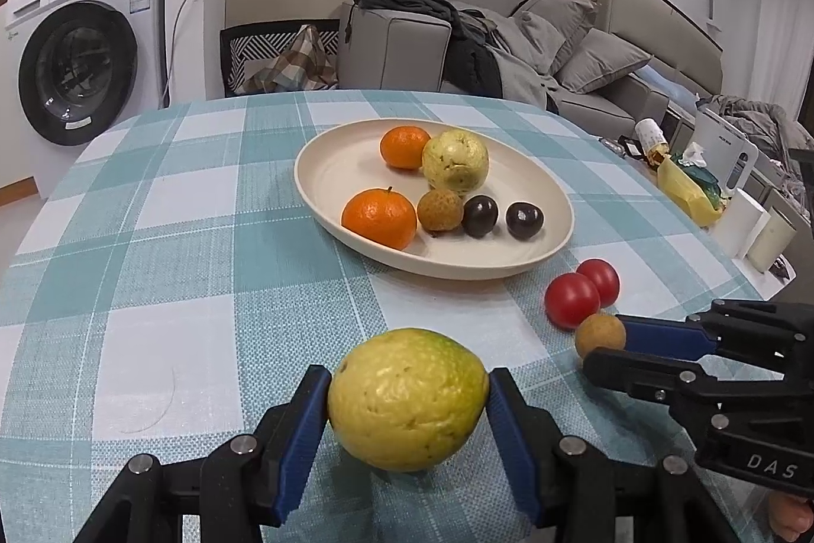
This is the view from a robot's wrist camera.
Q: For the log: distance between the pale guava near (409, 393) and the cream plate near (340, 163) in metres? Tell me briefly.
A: Around 0.219 metres.
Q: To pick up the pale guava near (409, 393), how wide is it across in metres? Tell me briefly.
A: Best guess: 0.046 metres.
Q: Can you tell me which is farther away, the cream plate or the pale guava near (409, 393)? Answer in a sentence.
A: The cream plate lies farther out.
